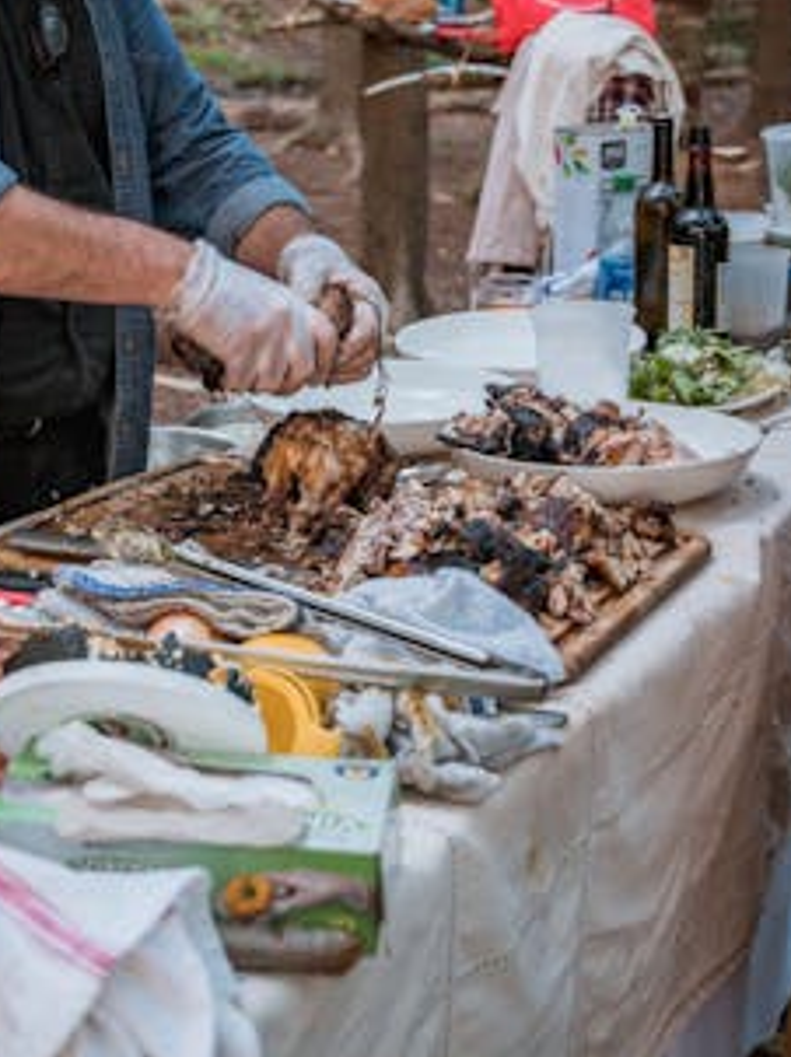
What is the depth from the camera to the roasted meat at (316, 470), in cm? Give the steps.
Edges: (251, 470), (396, 470)
True span across the line of sight ≈ 20.9 cm
Apparent span = 396 - 251 = 145 px
Focal length ≈ 1730 px
Distance from the camera = focal length * true span / apparent span = 1730 * 20.9 / 145 = 249.4 cm
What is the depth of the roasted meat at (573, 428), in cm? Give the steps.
Edges: (459, 414), (673, 454)
True span across the line of sight ≈ 32.8 cm
Apparent span = sqrt((673 - 459)^2 + (454 - 414)^2) = 218 px
Distance from the camera = focal length * true span / apparent span = 1730 * 32.8 / 218 = 260.3 cm
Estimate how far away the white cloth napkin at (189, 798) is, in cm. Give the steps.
Edges: (34, 752), (309, 826)
True span across the line of sight ≈ 24.1 cm
Apparent span = sqrt((309 - 34)^2 + (826 - 752)^2) = 285 px
Distance from the camera = focal length * true span / apparent span = 1730 * 24.1 / 285 = 146.3 cm
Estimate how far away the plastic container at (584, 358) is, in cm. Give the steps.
Edges: (584, 299), (584, 404)
True span across the line of sight ≈ 17.5 cm
Apparent span = 404 - 299 = 105 px
Distance from the camera = focal length * true span / apparent span = 1730 * 17.5 / 105 = 288.3 cm
